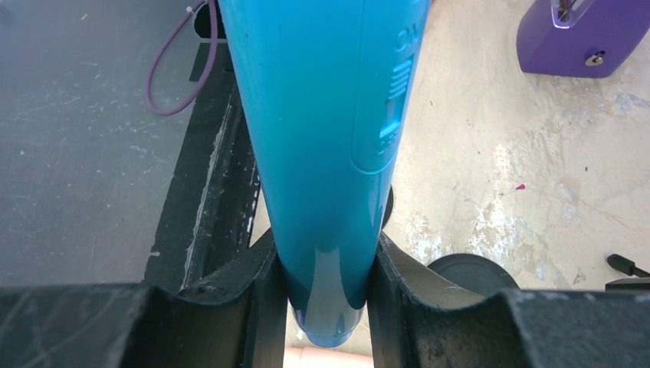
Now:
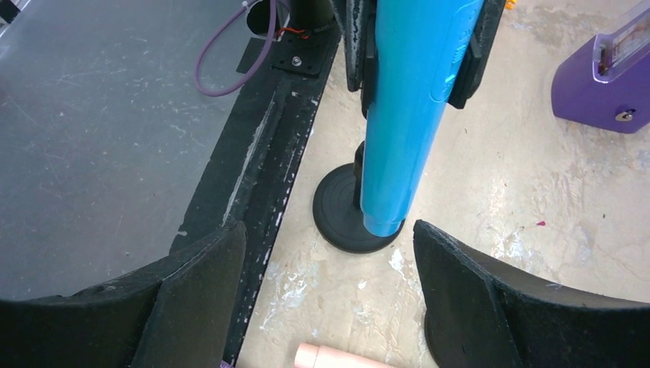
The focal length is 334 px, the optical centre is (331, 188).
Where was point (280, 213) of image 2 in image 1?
[251, 218]
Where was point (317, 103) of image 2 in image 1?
hidden
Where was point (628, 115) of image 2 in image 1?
[598, 58]
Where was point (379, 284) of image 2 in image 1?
hidden
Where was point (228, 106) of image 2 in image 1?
[186, 118]
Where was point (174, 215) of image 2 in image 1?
[145, 237]
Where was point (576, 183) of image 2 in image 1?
[553, 139]
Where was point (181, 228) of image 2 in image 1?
[153, 249]
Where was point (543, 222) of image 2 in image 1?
[522, 185]
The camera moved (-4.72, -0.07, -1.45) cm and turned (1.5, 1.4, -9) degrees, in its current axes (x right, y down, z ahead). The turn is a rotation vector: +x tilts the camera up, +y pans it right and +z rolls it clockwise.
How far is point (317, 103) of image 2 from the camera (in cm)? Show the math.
In image 1: hidden, so can't triangulate
Estimated depth ~ 45.4 cm
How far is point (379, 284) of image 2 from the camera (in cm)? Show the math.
In image 1: hidden, so can't triangulate
Estimated depth ~ 36.6 cm
